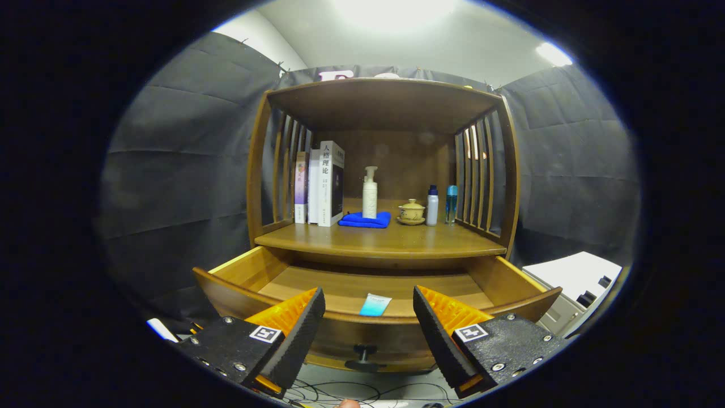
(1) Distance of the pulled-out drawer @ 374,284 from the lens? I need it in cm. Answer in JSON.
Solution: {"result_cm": 39.2}
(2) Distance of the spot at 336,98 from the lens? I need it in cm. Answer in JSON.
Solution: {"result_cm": 35.4}
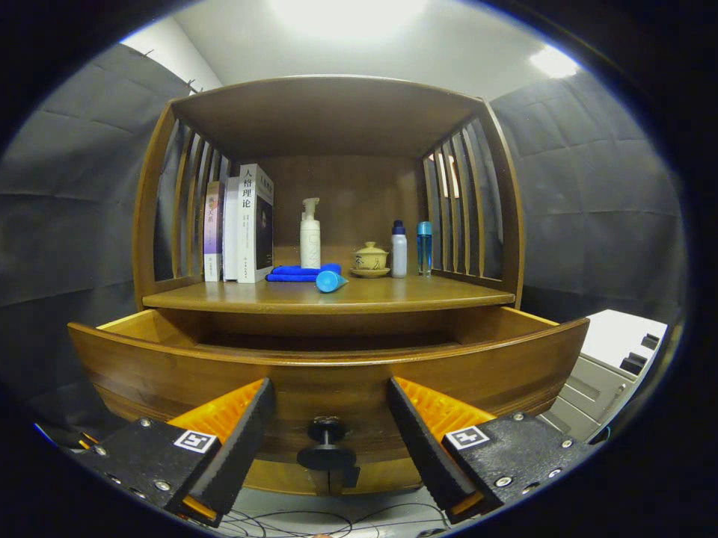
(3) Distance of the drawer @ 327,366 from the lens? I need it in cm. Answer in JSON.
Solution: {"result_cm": 13.7}
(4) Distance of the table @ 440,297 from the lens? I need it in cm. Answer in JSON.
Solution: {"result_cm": 30.5}
